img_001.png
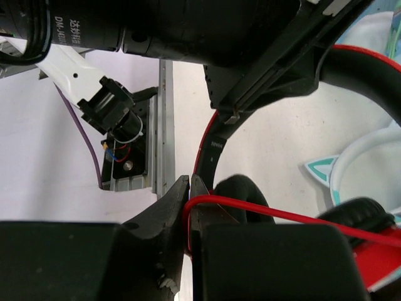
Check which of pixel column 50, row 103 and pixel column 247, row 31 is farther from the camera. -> Pixel column 50, row 103.
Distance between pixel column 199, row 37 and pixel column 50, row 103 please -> Approximately 667 mm.
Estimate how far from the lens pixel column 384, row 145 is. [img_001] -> Approximately 363 mm.
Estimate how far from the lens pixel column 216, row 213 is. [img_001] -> Approximately 89 mm.
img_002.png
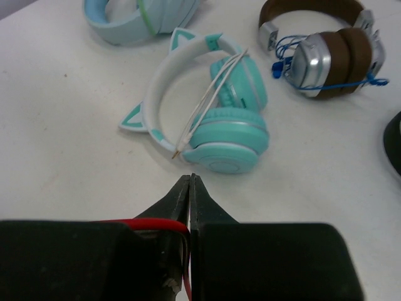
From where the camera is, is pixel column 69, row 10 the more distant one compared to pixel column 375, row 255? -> Yes.
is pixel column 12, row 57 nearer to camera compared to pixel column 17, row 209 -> No.
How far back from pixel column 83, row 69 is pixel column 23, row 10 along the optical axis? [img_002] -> Approximately 97 mm.
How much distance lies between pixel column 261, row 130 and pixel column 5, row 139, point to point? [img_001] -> Approximately 643 mm.
